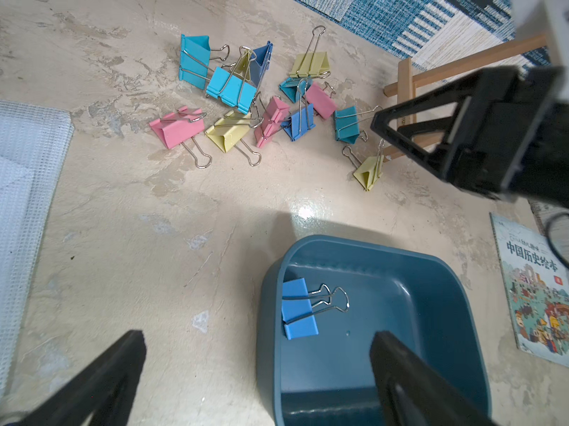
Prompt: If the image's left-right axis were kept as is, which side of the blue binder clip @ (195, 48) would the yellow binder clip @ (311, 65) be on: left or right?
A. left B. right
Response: B

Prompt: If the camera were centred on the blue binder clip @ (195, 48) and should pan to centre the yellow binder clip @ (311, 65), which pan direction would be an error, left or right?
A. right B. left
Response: B

